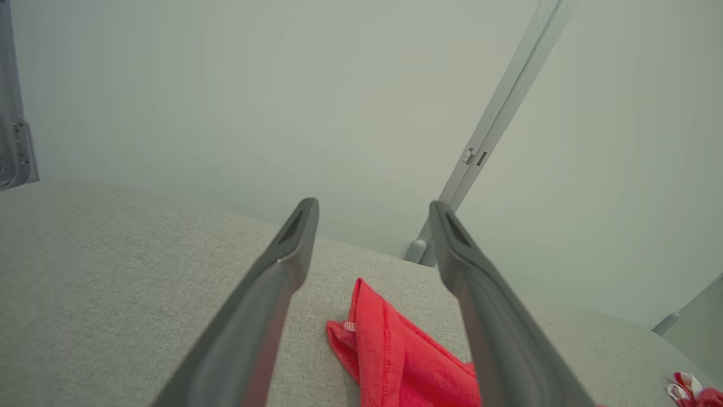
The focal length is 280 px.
Where along the depth axis is the point at column 366, row 133, counting from the camera? No need to be exact. 23 inches
Is the separation between the point at column 497, row 198 and the camera under 60 inches? Yes or no? Yes
am i right that the grey frame post at column 497, row 125 is further from camera than the point at column 656, row 360
Yes or no? Yes
How far away from the viewer does the point at column 487, row 183 sit? No need to be exact. 25 inches
From the grey frame post at column 497, row 125, how far is the point at column 497, row 198? No need to be exact. 7 inches
I need to know: is the point at column 74, row 369 nearer the camera than the point at column 312, row 155 is? Yes or no? Yes
The point at column 413, row 95 — depth? No need to be exact. 21 inches
Estimate how far the point at column 656, row 360 lies from the point at column 312, row 155 in the physical scene. No need to be exact. 27 inches
